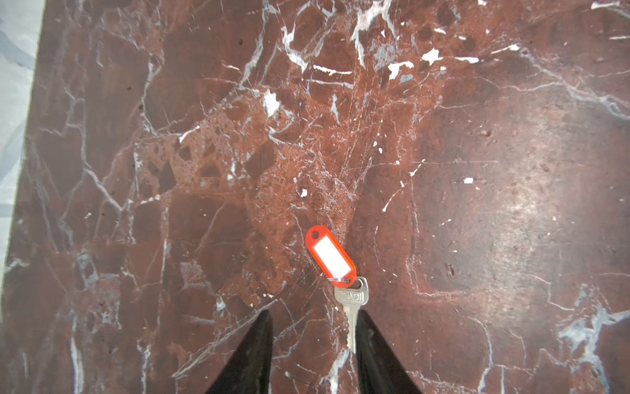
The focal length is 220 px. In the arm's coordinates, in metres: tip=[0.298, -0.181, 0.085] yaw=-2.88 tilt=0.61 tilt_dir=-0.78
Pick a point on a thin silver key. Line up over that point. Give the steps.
Thin silver key: pixel (353, 297)
Spot straight below the gripper: (345, 275)
Offset right in the picture: about 0.005 m
Offset up in the picture: about -0.015 m
Picture right, in the arm's axes = (cos(yaw), sin(yaw)) = (cos(-2.88), sin(-2.88)) = (-0.966, -0.259)
Picture up, in the arm's axes = (-sin(yaw), cos(yaw)) = (0.259, -0.966)
Move = offset right * picture right + offset up * picture up = 0.005 * (-0.966, -0.259) + (-0.015) * (0.259, -0.966) = (-0.009, 0.013) m
Target = tip + move = (0.298, -0.181) + (-0.009, 0.013) = (0.289, -0.168) m
Distance to move = sqrt((-0.009)^2 + 0.013^2) = 0.016 m
Lined up to begin with (within 0.02 m)? 0.016 < 0.02, so yes
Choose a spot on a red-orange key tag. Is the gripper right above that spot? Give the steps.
Red-orange key tag: pixel (326, 251)
Spot straight below the gripper: (345, 275)
Offset right in the picture: about -0.013 m
Offset up in the picture: about 0.016 m
Picture right, in the arm's axes = (cos(yaw), sin(yaw)) = (cos(-2.88), sin(-2.88)) = (-0.966, -0.259)
Picture up, in the arm's axes = (-sin(yaw), cos(yaw)) = (0.259, -0.966)
Move = offset right * picture right + offset up * picture up = -0.013 * (-0.966, -0.259) + 0.016 * (0.259, -0.966) = (0.017, -0.012) m
Target = tip + move = (0.298, -0.181) + (0.017, -0.012) = (0.315, -0.193) m
Distance to move = sqrt(0.017^2 + (-0.012)^2) = 0.021 m
Lined up (within 0.02 m)? 0.021 >= 0.02, so no
